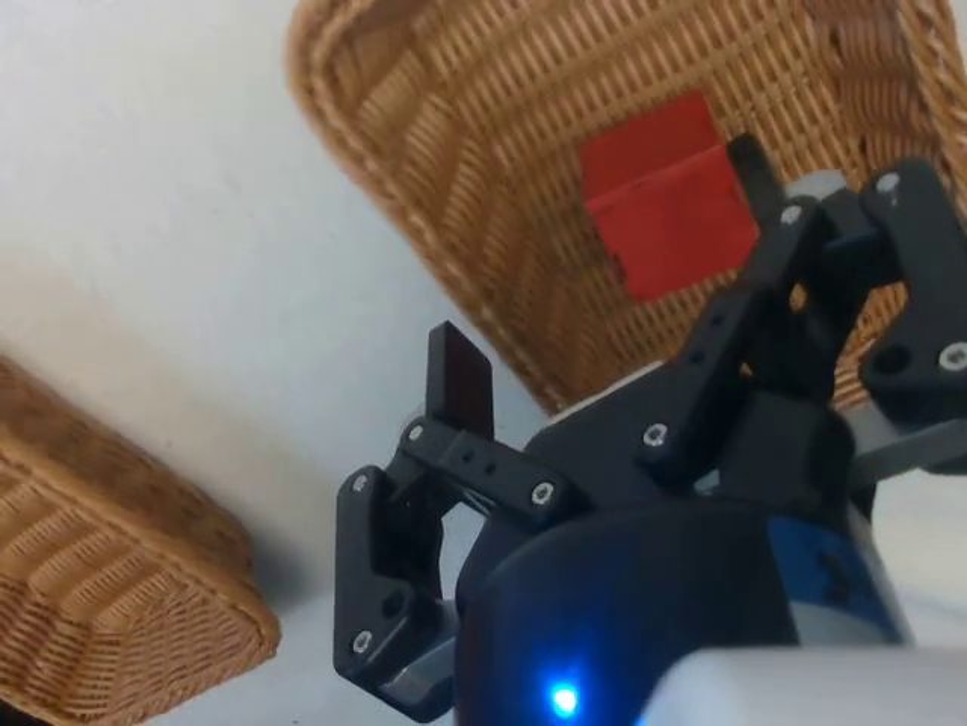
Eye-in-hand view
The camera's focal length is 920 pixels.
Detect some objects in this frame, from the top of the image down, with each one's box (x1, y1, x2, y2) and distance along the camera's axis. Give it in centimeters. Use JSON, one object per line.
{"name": "brown wicker basket", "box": [290, 0, 967, 410], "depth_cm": 35.1}
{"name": "red cube", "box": [582, 92, 758, 301], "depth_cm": 30.7}
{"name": "brown wicker basket", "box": [0, 357, 280, 724], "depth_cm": 55.6}

